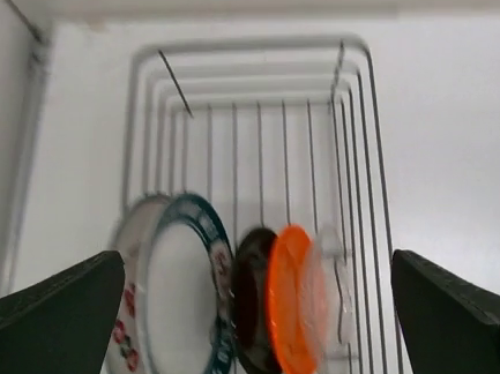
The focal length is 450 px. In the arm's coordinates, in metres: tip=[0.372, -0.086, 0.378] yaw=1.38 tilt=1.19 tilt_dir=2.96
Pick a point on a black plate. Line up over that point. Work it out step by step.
Black plate: pixel (256, 354)
Where the gripper would land: (274, 312)
Gap right in the image ≈ -0.016 m
Gap up in the image ≈ -0.033 m
Image right, in the arm's axes = (cos(yaw), sin(yaw)) = (cos(1.38), sin(1.38)) = (0.190, 0.982)
Image up, in the arm's axes = (-sin(yaw), cos(yaw)) = (-0.982, 0.190)
Move = gap right × image right + gap up × image up = -0.016 × (0.190, 0.982) + (-0.033) × (-0.982, 0.190) = (0.029, -0.022) m
New position = tip + move = (0.372, -0.086) + (0.029, -0.022) = (0.401, -0.108) m
Length of the move = √(0.029² + (-0.022)²) = 0.036 m
Lined up before the move (within 0.02 m)? 0.036 ≥ 0.02, so no
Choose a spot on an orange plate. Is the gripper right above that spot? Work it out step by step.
Orange plate: pixel (292, 245)
Where the gripper would land: (274, 312)
Gap right in the image ≈ 0.016 m
Gap up in the image ≈ 0.066 m
Image right, in the arm's axes = (cos(yaw), sin(yaw)) = (cos(1.38), sin(1.38)) = (0.190, 0.982)
Image up, in the arm's axes = (-sin(yaw), cos(yaw)) = (-0.982, 0.190)
Move = gap right × image right + gap up × image up = 0.016 × (0.190, 0.982) + 0.066 × (-0.982, 0.190) = (-0.062, 0.028) m
New position = tip + move = (0.372, -0.086) + (-0.062, 0.028) = (0.310, -0.058) m
Length of the move = √((-0.062)² + 0.028²) = 0.068 m
Lined up (within 0.02 m)? 0.068 ≥ 0.02, so no
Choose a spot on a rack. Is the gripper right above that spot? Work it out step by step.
Rack: pixel (261, 126)
Where the gripper would land: (274, 312)
Gap right in the image ≈ -0.019 m
Gap up in the image ≈ 0.241 m
Image right, in the arm's axes = (cos(yaw), sin(yaw)) = (cos(1.38), sin(1.38)) = (0.190, 0.982)
Image up, in the arm's axes = (-sin(yaw), cos(yaw)) = (-0.982, 0.190)
Move = gap right × image right + gap up × image up = -0.019 × (0.190, 0.982) + 0.241 × (-0.982, 0.190) = (-0.240, 0.027) m
New position = tip + move = (0.372, -0.086) + (-0.240, 0.027) = (0.132, -0.059) m
Length of the move = √((-0.240)² + 0.027²) = 0.242 m
Lined up (within 0.02 m)? 0.242 ≥ 0.02, so no
